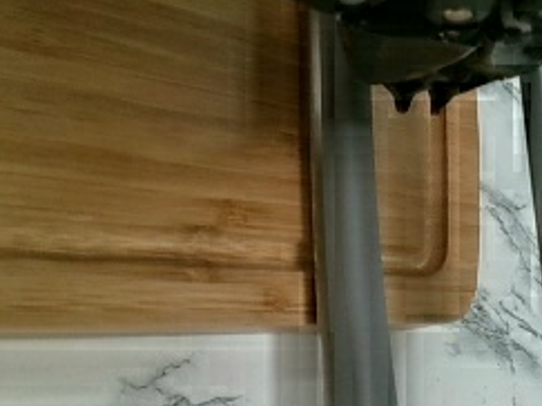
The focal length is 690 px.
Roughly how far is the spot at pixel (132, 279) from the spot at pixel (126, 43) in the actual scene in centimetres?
5.9 cm.
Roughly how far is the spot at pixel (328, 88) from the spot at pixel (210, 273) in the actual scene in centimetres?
6.2 cm.
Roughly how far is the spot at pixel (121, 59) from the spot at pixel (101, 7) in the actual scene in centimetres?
1.3 cm.
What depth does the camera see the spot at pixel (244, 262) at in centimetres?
17.8 cm.
